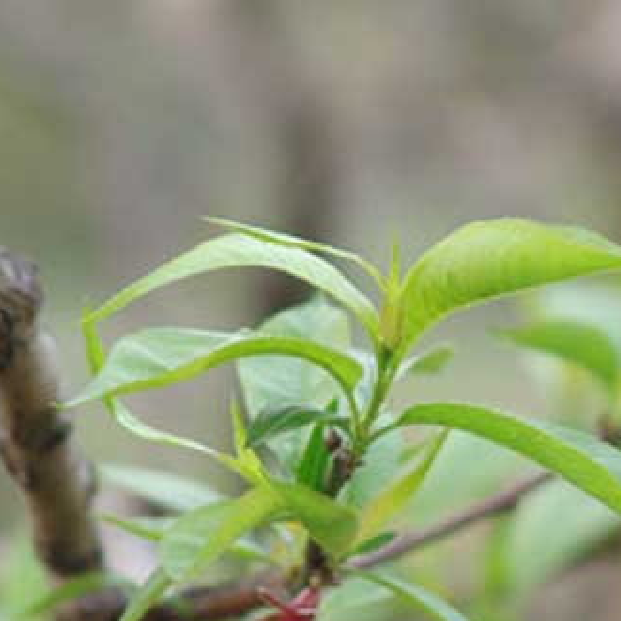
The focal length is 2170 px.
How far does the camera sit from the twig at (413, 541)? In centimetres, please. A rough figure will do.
Approx. 35 cm.
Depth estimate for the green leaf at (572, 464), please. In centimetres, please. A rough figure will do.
Approx. 28 cm.
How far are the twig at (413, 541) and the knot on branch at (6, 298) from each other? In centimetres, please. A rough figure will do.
Approx. 8 cm.
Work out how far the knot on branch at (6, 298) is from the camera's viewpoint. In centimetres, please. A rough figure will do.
Approx. 30 cm.
